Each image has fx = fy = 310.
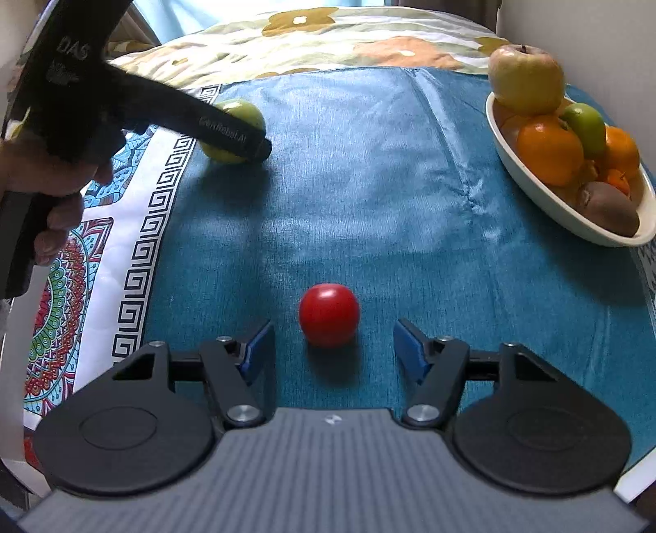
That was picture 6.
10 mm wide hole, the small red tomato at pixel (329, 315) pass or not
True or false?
False.
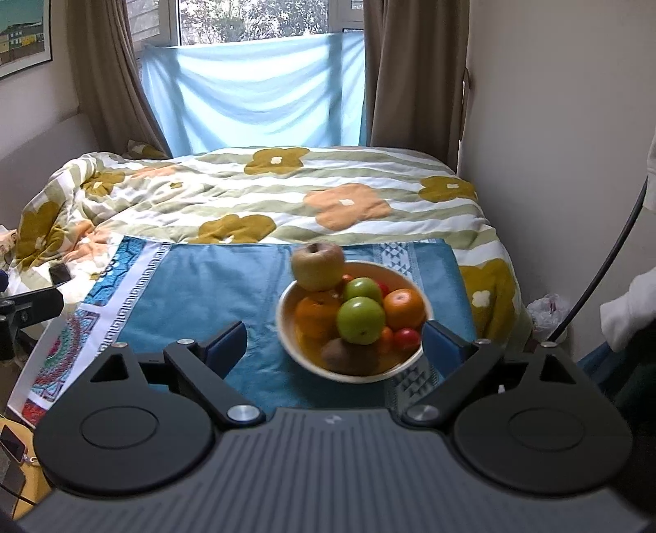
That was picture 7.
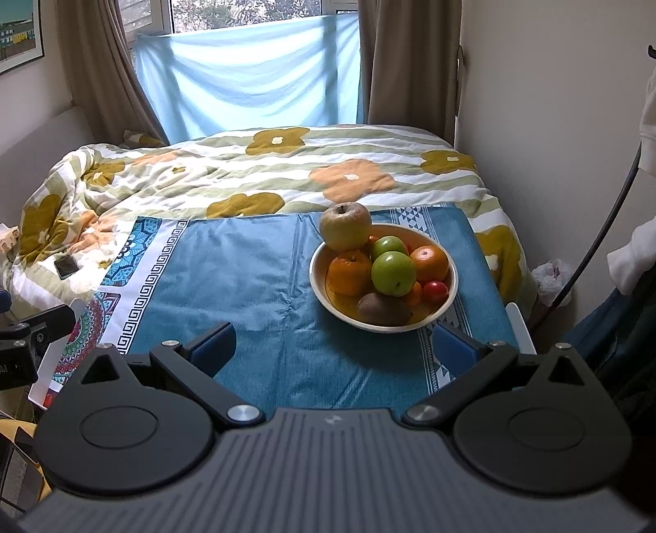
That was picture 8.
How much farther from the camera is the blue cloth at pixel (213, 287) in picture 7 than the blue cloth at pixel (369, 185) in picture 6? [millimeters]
251 mm.
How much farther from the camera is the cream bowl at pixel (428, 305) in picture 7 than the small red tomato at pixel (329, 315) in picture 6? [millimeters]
245 mm.
